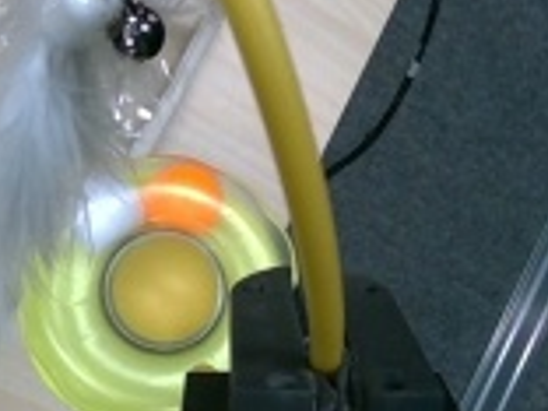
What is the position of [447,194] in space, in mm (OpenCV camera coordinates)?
(285, -15, 1283)

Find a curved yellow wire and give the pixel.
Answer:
(268, 89)

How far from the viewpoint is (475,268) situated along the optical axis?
129.4 cm

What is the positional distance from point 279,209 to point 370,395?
1.291 feet

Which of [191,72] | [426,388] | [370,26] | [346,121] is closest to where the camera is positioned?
[426,388]

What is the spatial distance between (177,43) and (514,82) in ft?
3.279

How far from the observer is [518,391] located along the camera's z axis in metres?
1.311

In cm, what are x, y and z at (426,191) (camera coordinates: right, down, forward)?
(24.8, -2.0, 127.0)

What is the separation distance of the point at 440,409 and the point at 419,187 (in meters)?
1.206

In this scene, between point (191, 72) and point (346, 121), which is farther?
point (346, 121)

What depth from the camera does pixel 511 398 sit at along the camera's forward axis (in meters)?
1.305

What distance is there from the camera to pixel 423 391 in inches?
3.17

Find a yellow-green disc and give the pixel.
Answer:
[149, 296]

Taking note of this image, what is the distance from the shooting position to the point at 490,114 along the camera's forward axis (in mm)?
1316

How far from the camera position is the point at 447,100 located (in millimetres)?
1290

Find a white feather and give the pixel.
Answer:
(22, 142)

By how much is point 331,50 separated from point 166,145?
0.123 m

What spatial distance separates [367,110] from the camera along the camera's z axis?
1.239 metres

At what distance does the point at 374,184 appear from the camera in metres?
1.239
